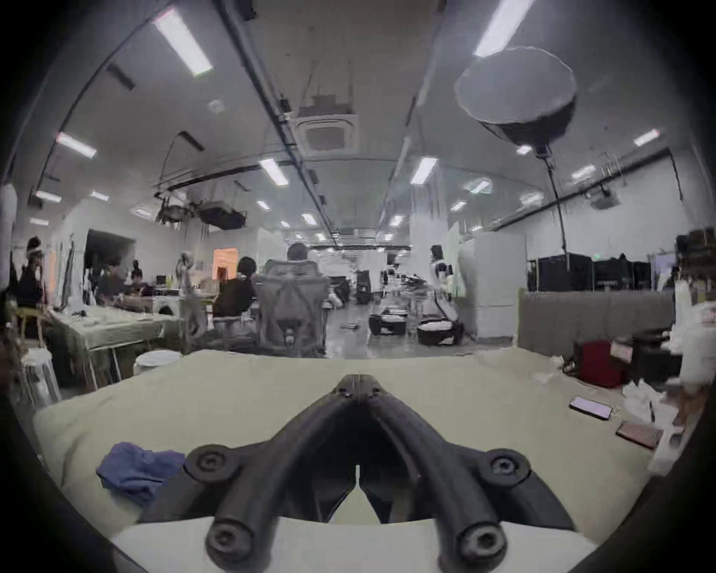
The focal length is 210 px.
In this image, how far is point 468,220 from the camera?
6645 mm

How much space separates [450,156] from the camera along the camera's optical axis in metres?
5.129

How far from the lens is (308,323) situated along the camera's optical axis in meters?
1.428

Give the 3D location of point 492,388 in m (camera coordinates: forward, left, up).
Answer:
(0.628, -0.496, -0.377)

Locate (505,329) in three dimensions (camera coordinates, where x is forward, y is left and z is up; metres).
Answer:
(2.864, -2.356, -0.684)

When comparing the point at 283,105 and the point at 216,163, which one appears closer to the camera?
the point at 283,105

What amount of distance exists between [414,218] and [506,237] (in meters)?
3.316

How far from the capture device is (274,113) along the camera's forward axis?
2403 millimetres

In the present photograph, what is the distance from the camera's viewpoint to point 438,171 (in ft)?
18.595

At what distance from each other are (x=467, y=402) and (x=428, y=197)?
20.554 ft

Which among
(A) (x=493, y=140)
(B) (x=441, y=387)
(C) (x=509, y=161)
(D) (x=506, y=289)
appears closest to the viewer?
(B) (x=441, y=387)

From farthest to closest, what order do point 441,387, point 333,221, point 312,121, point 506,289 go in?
point 333,221 → point 506,289 → point 312,121 → point 441,387

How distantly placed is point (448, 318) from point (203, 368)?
3.131 meters

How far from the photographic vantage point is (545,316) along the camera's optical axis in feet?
2.795

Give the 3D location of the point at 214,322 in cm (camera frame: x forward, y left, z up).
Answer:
(136.6, 109.7, -26.9)

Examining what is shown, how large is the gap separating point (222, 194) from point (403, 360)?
786.3 centimetres

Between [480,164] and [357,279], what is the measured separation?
18.632ft

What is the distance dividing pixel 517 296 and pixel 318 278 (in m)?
3.194

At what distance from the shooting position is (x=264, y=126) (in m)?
3.585

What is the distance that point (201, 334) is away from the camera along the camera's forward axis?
4.308 ft

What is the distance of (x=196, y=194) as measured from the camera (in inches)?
206.66

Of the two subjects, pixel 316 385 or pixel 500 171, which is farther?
pixel 500 171

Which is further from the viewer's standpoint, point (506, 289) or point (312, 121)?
point (506, 289)
